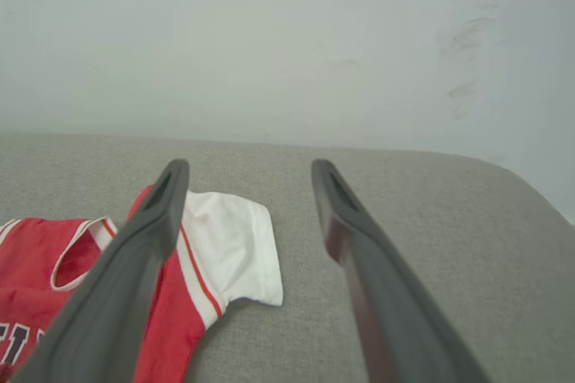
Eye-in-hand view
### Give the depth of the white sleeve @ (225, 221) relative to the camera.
27.2 centimeters

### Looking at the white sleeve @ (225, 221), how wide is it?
6.8 centimeters

